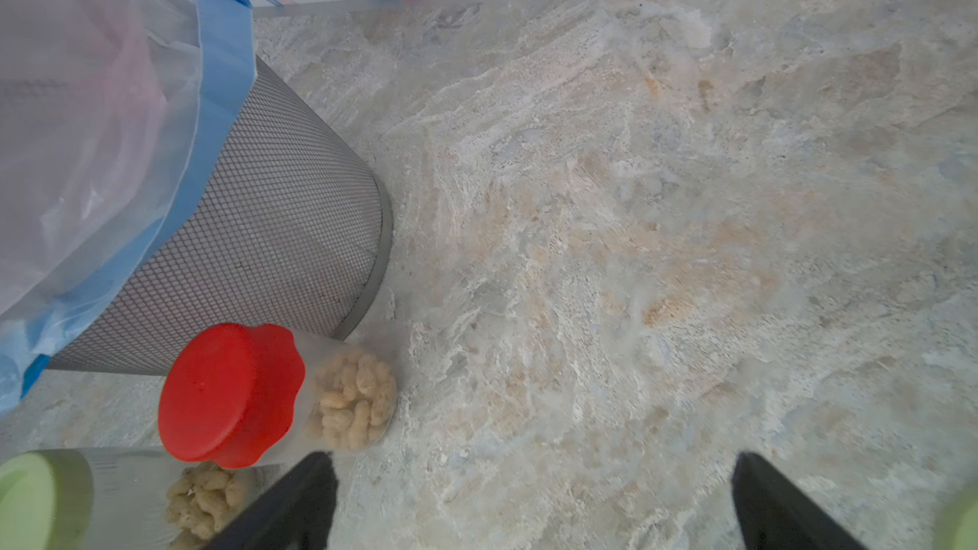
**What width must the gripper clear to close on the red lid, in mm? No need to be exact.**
69

